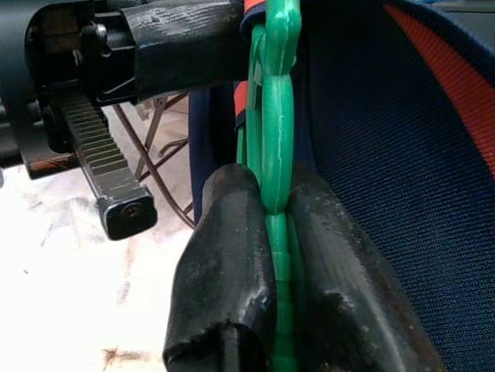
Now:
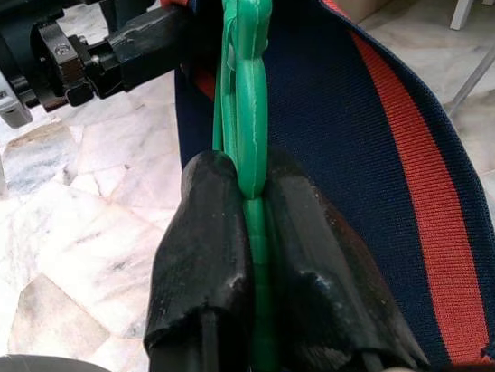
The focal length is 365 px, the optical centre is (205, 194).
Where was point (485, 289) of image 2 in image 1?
out of view
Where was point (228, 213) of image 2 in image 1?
on the gripper
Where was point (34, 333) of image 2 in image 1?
out of view
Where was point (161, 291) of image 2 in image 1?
on the gripper
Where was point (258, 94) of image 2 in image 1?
moved
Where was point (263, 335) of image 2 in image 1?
on the gripper
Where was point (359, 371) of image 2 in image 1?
on the gripper
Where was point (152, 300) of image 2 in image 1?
on the gripper
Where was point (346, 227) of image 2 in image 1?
on the gripper
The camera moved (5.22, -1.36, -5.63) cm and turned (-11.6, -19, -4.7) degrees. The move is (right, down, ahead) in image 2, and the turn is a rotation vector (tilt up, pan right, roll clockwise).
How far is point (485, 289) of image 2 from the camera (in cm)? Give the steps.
In image 1: out of view, so can't triangulate
Depth ≈ 9.9 cm
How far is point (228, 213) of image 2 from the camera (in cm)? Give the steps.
In image 1: it moves with the camera, so can't triangulate
Depth ≈ 6.5 cm
